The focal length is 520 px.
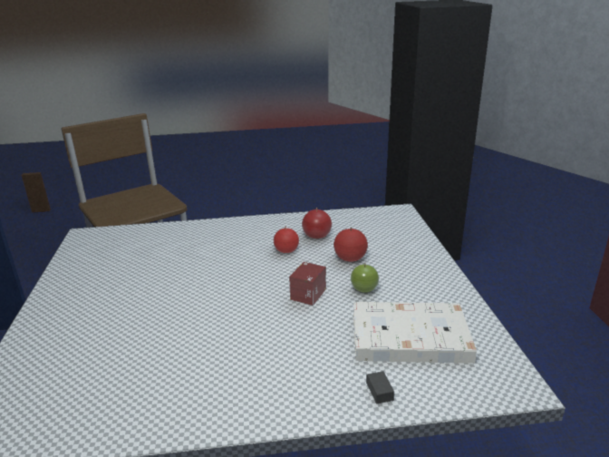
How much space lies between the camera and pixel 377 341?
2.984ft

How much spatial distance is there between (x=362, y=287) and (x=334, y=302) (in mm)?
63

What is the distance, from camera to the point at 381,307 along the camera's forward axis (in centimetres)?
99.8

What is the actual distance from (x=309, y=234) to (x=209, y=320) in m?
0.371

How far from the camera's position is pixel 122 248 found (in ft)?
4.227

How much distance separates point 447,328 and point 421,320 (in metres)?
0.047

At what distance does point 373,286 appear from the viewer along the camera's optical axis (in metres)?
1.071

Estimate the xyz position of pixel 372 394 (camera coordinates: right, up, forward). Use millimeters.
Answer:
(108, -265, 832)

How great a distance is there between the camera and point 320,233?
4.194 feet

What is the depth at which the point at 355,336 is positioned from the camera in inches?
36.29

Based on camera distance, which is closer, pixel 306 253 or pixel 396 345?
pixel 396 345

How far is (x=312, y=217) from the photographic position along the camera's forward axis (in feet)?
4.189

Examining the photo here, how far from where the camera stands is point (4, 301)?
7.903 ft

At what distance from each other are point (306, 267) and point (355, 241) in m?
0.152

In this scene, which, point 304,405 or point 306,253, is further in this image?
point 306,253

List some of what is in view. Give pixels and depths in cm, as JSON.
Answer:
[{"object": "box", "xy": [307, 283], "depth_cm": 103.5}, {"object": "block", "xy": [380, 387], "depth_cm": 82.0}, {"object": "book", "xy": [412, 333], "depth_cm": 92.7}]

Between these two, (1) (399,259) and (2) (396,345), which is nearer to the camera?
(2) (396,345)

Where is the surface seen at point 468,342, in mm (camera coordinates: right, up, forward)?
(284, -196, 902)
